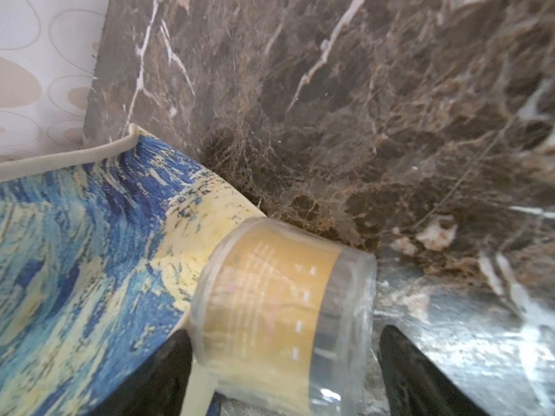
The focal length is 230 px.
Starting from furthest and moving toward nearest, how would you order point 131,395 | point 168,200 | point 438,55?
point 168,200, point 438,55, point 131,395

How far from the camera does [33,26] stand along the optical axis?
29.7 centimetres

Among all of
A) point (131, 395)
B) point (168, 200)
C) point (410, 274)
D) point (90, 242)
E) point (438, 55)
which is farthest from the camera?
point (168, 200)

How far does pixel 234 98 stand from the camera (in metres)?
0.16

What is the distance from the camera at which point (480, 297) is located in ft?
0.31

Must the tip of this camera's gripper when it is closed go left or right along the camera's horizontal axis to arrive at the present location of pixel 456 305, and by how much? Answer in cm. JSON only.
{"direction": "right", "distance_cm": 7.6}

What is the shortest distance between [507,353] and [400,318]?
0.04m

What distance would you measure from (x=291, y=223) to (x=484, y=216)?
0.10 meters

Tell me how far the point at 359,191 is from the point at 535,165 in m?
0.06

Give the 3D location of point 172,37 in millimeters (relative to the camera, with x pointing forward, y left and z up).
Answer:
(195, 86, 131)

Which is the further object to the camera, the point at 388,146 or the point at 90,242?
the point at 90,242

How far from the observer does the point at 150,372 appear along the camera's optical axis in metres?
0.07

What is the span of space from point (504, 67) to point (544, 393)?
0.12m

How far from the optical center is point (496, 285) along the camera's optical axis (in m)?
0.09

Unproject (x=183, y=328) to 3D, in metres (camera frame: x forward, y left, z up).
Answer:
(0.097, 0.038, -0.046)

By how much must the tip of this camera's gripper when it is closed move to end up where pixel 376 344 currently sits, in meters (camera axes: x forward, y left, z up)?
(0.036, -0.053, -0.022)

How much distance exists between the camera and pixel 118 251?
0.14m

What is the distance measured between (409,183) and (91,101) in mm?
442

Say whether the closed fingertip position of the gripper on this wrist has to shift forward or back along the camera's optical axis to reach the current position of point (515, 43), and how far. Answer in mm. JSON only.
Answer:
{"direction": "back", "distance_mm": 21}

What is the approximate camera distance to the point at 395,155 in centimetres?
10.5

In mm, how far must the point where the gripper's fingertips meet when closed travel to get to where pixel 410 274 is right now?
66

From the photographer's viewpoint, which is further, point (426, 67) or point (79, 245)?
point (79, 245)

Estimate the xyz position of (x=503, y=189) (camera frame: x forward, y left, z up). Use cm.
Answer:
(8.3, -8.4, 0.7)

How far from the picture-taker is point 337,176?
0.412 ft

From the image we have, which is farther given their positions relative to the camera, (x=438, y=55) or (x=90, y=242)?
(x=90, y=242)

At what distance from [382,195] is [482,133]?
43mm

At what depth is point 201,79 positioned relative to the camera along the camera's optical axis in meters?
0.18
